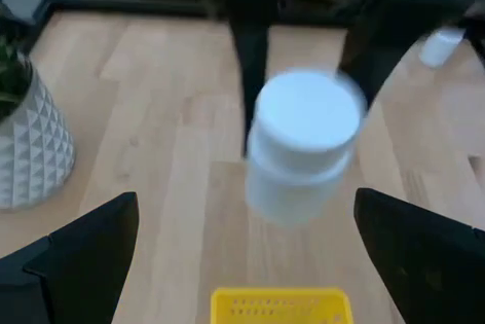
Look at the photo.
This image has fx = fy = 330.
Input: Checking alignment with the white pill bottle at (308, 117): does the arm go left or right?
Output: Right
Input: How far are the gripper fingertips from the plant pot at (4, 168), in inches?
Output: 11.2 in
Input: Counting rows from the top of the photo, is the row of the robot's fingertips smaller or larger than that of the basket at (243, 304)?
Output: Smaller
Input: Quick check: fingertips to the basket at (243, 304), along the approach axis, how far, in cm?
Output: 12.4 cm
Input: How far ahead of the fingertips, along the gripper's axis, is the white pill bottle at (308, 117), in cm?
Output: 0.8 cm
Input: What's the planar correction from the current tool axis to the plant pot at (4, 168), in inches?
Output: 8.1 in left, 2.8 in down
